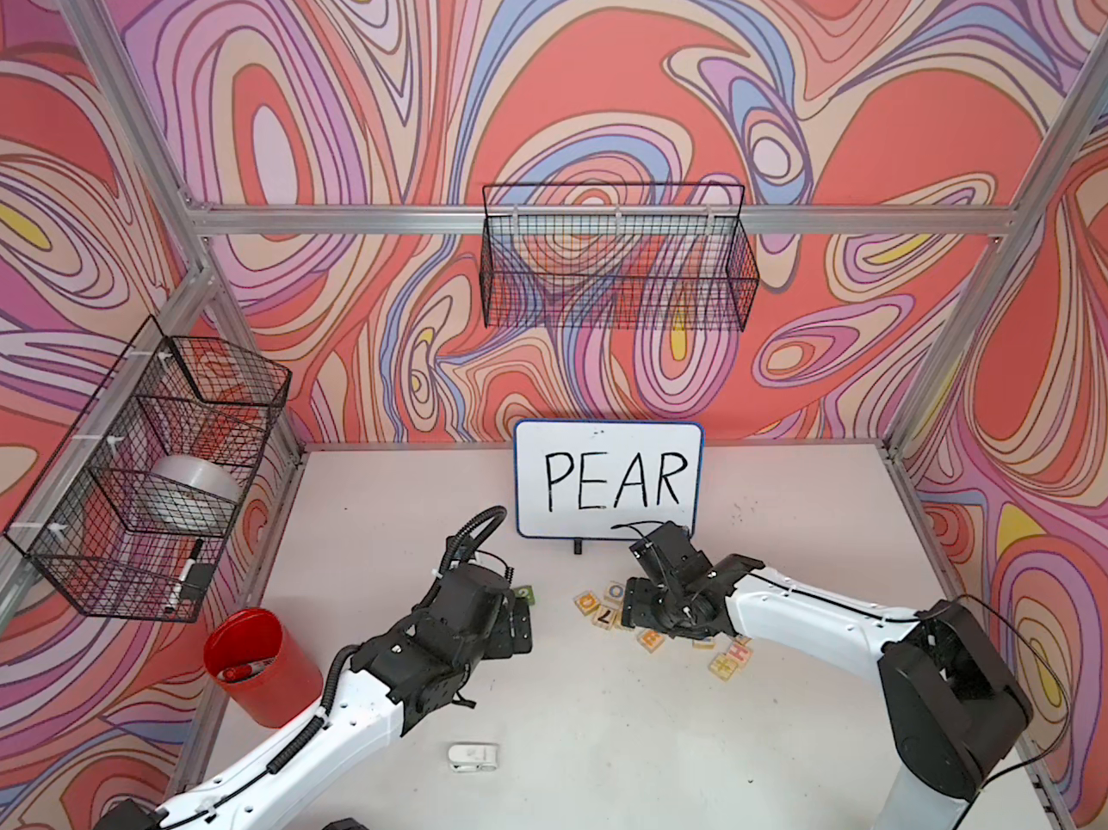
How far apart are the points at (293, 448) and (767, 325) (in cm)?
90.9
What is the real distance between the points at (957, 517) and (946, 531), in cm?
4.1
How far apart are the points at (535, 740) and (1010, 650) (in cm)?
73.2
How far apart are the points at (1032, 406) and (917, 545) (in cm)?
28.8
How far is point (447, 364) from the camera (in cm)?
112.9
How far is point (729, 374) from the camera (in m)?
1.16
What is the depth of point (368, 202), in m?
0.91
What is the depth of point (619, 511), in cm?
104.1
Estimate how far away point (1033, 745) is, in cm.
91.3
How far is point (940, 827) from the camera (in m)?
0.56
